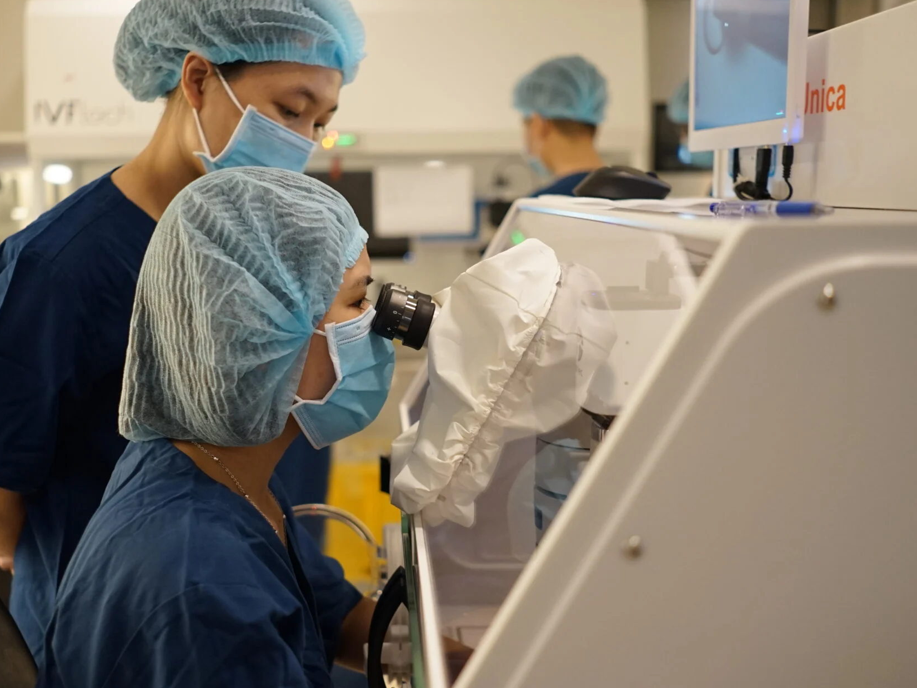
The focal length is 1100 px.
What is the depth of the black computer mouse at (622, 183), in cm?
123.0
